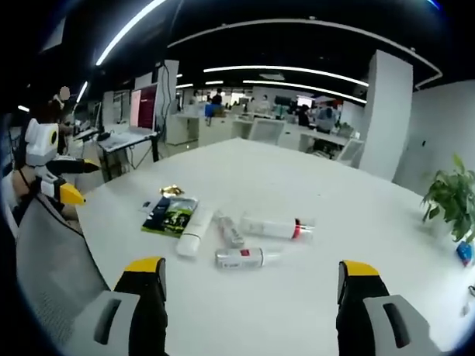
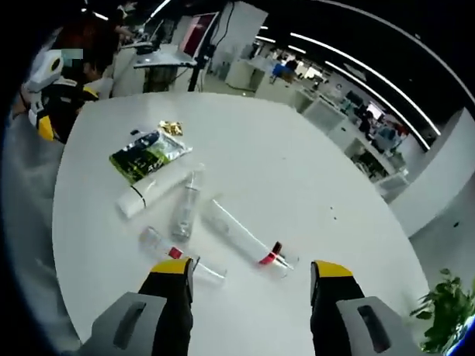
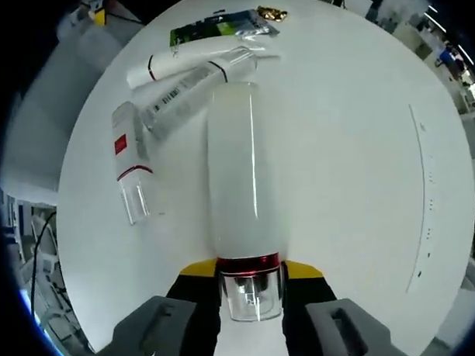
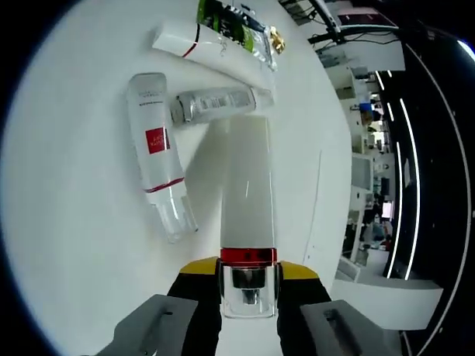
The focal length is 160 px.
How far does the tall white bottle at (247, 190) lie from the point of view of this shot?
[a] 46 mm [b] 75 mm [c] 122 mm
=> c
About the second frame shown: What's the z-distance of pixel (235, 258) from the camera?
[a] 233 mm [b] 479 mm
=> a
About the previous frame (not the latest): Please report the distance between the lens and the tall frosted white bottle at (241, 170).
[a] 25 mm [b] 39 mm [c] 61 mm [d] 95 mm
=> d
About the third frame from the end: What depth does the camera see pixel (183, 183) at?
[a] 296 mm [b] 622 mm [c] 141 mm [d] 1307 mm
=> a
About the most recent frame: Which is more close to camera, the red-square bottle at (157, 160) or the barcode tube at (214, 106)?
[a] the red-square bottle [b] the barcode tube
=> a
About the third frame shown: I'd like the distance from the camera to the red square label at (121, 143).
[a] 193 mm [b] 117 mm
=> b
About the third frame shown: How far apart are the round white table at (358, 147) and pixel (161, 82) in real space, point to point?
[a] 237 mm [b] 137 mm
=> a
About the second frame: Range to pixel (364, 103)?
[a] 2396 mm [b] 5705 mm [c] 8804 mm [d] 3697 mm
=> d
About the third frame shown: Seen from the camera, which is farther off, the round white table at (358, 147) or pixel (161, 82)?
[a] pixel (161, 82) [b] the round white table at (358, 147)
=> a
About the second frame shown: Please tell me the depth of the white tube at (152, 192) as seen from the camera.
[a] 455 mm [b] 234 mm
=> b
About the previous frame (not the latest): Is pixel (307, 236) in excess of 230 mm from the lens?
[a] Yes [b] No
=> b
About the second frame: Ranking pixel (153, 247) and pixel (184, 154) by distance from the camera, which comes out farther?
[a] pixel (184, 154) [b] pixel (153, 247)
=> a
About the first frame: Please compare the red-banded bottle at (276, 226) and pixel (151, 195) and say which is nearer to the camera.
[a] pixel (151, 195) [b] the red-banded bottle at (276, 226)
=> b
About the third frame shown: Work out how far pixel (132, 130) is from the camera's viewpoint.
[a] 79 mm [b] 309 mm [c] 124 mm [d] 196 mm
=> c
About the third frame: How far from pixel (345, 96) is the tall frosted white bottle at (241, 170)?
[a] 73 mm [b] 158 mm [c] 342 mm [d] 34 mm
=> b
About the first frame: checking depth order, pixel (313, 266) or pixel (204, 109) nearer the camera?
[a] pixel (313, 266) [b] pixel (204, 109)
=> a
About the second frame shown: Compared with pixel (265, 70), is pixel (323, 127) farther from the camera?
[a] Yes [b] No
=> b
